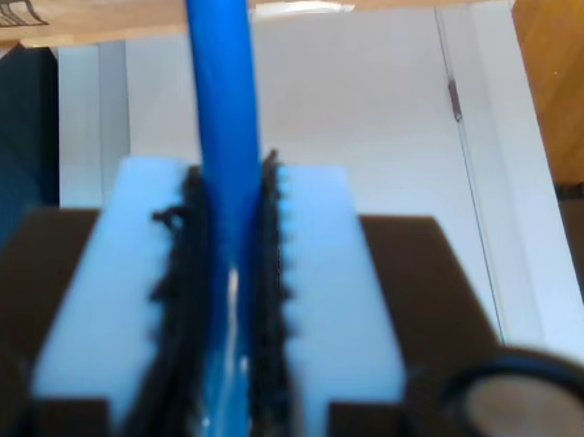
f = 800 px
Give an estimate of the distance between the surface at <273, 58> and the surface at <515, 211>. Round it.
0.6 m

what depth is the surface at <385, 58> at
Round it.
1.8 m

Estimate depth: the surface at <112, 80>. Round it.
1.7 m

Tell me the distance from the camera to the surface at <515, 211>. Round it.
1.6 m

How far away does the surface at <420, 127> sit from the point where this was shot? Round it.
1.7 m

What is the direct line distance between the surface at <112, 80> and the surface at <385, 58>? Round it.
0.6 m

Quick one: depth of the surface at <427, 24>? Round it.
1.8 m

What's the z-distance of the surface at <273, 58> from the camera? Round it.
1.8 m

